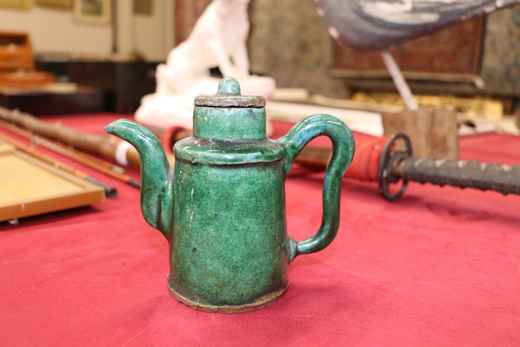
At its longest, the teapot lid measures roughly 5.2 centimeters.
From the look of it, the teapot spout is 54.5 centimeters from the camera.
The span of the teapot handle along its longest direction is 10.7 centimeters.
The width of the teapot handle is 4.7 centimeters.
To fit around the green glazed teapot, the fingers should spread 17.3 centimeters.
